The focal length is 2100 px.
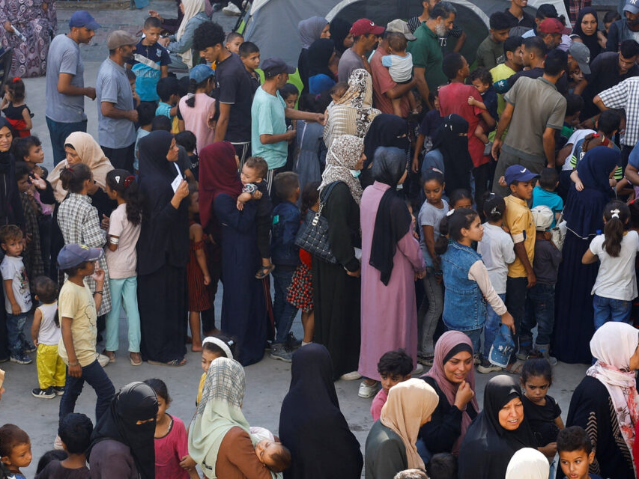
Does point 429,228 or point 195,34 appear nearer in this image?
point 429,228

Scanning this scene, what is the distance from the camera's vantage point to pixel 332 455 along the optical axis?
10393 mm

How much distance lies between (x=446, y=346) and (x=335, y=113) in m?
6.26

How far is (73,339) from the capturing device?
13.4 m

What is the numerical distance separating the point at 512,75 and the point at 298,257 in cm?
383

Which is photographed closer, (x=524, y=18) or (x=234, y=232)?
(x=234, y=232)

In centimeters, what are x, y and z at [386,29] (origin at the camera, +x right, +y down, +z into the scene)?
(65, -203, 2026)

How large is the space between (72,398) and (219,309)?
4229mm

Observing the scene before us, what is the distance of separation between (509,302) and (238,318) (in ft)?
6.53

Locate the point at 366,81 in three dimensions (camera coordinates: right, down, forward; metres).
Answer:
(0.39, -1.31, 17.37)

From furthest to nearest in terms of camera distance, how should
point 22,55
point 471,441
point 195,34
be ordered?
point 22,55 > point 195,34 > point 471,441

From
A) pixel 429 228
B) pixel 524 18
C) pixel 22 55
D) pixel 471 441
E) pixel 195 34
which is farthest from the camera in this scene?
pixel 22 55

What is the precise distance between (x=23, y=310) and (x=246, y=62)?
4574 mm

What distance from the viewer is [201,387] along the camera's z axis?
11.5 metres

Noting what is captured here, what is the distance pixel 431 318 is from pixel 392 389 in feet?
17.1

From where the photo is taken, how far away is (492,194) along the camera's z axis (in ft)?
49.5

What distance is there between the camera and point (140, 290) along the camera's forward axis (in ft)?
50.3

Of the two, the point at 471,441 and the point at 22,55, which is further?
the point at 22,55

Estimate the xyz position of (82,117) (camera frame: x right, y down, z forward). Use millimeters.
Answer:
(-2189, -1123, 19417)

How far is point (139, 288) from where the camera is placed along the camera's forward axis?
1533cm

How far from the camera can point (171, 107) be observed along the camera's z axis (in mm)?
19095

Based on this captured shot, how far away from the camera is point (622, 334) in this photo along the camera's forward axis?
36.0 ft

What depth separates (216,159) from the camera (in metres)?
15.0
